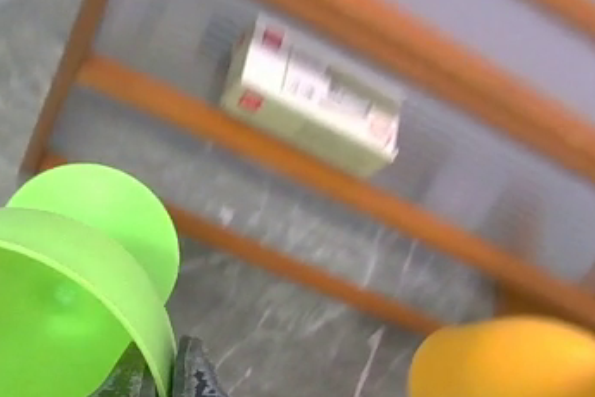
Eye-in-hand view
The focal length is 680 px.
How broad is the white box located at 287,92? Answer in inches. Roughly is fine. Say it as you would aloud.
two inches
What's the camera's distance to the white box located at 287,92? Answer in inches. Roughly is fine. Say it as you would aloud.
sixteen inches
What size is the white box located at 287,92 along its longest edge? Answer in inches. Roughly is fine. Say it as you would aloud.
five inches
